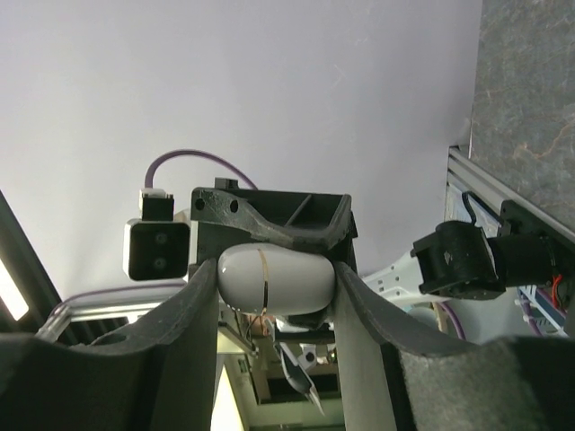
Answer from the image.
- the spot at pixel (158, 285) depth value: 83 cm
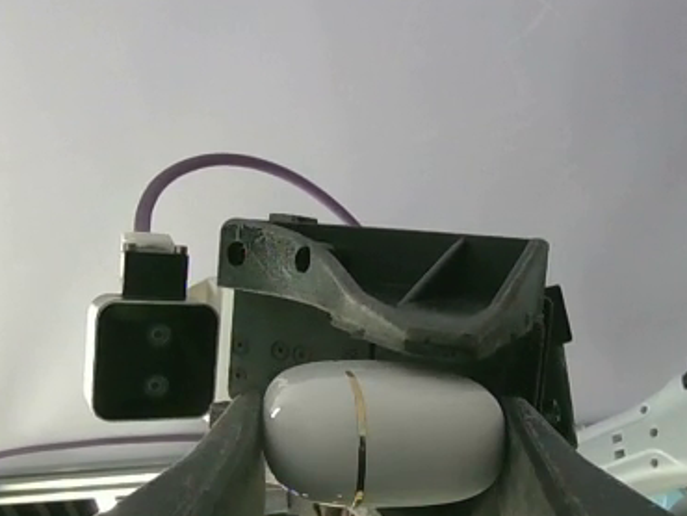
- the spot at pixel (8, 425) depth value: 89 cm
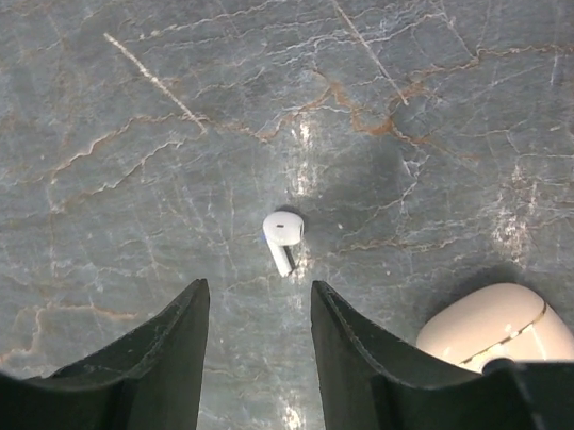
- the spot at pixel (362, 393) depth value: 7 cm
